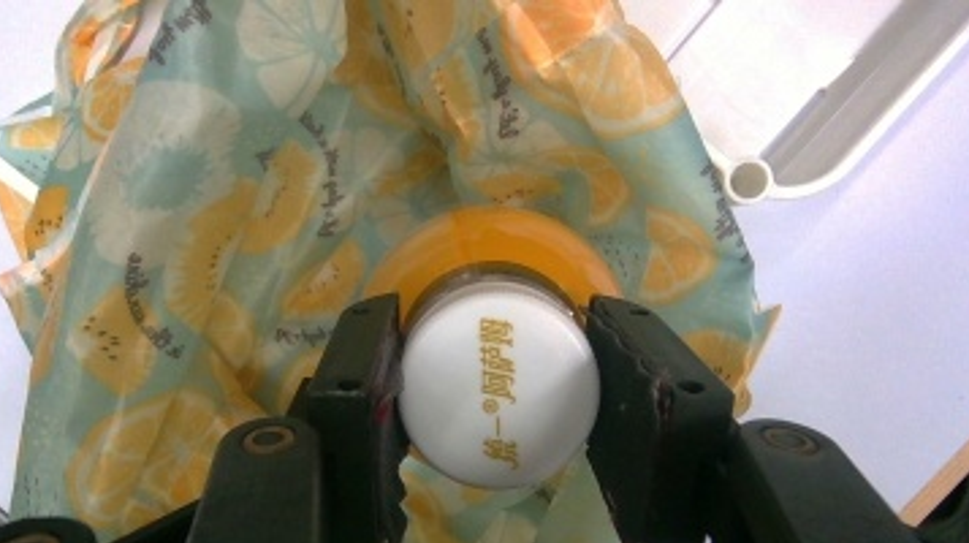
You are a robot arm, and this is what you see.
Measuring in pixels up from the bottom edge of the photo, is the small bottle at pixel x=517, y=275 at a greater height than the white cap at pixel x=500, y=373?
Answer:
Yes.
Which side of the photo, bottom or top, should a crop start from so that the small bottle at pixel x=517, y=275 disappears before the white cap at pixel x=500, y=373?
Answer:
Top.
